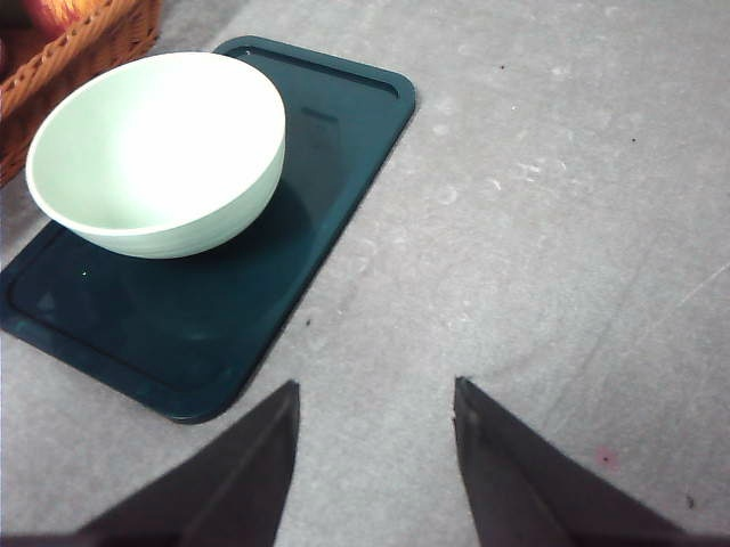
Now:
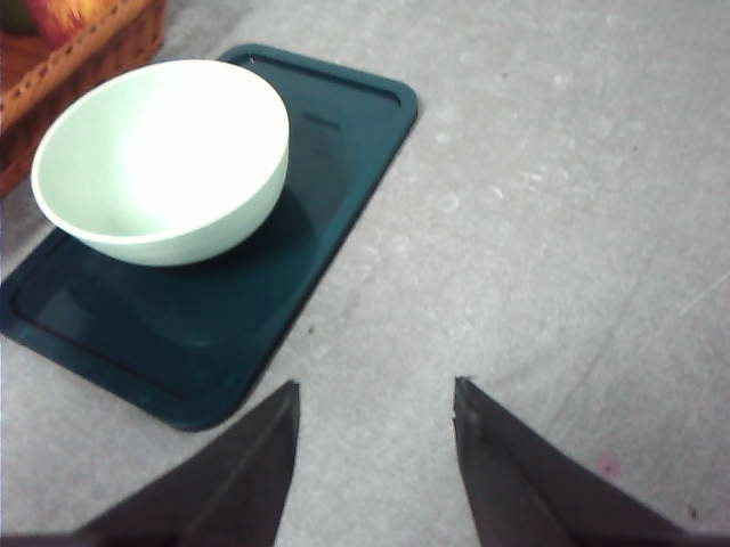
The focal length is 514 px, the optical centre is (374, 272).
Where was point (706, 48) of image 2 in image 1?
[705, 39]
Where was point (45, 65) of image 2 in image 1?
[39, 57]
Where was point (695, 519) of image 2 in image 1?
[693, 509]
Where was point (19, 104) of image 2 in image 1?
[13, 96]
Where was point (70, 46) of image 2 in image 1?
[64, 38]
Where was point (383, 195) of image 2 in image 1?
[381, 187]
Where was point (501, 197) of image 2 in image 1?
[499, 189]
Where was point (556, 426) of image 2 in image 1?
[554, 417]
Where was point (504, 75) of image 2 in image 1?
[503, 67]
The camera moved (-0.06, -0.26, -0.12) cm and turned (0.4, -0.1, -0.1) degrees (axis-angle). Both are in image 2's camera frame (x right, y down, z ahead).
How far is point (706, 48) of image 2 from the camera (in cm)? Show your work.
Match in image 1: (705, 39)
Lens distortion: small
With the camera's turn undone = (705, 39) rotated by (-0.4, 0.1, 0.1) degrees = (706, 44)
Disparity in y = 44 - 48 = -4 px, too small to triangulate
Estimated depth: about 38.7 cm
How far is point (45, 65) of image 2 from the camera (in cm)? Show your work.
Match in image 1: (39, 57)
Lens distortion: small
With the camera's turn undone = (39, 57) rotated by (-0.4, 0.1, 0.1) degrees = (42, 61)
Disparity in y = 61 - 65 = -4 px, too small to triangulate
Estimated depth: about 30.9 cm
